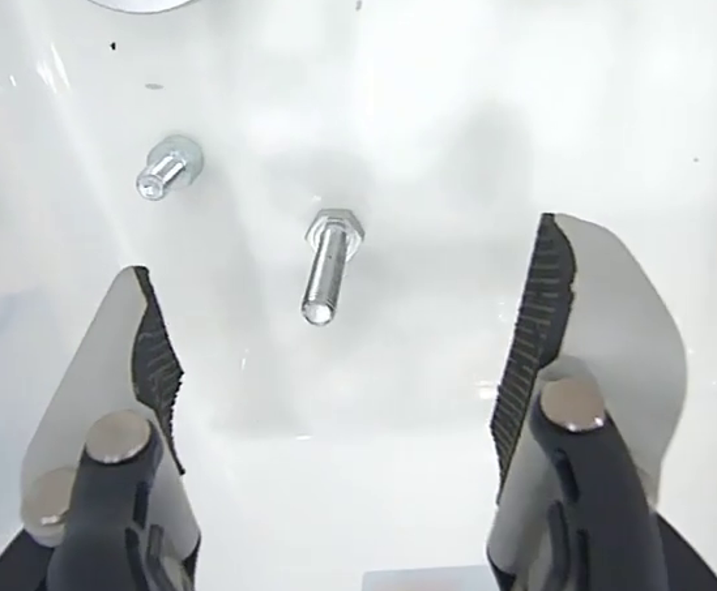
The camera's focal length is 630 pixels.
[request] In this picture, how far from the camera is the point at (516, 13)?
[reply] 0.139m.
[request] Next, the distance between the point at (341, 65) and the point at (77, 41).
[reply] 0.062m.
[request] In terms of depth, which comes first from the camera: the point at (400, 206) or the point at (349, 454)?
[reply] The point at (400, 206).
[request] Does the point at (77, 41) sit beyond the 0.081m mark from the camera? Write 1 for yes and 0 for no.
[reply] 1
[request] Report the depth value at the point at (264, 480).
[reply] 0.223m.
[request] How far does the point at (341, 65) lie from the point of view of this shot?
[reply] 0.148m.
[request] depth from camera for the point at (412, 204)
[reply] 0.165m.
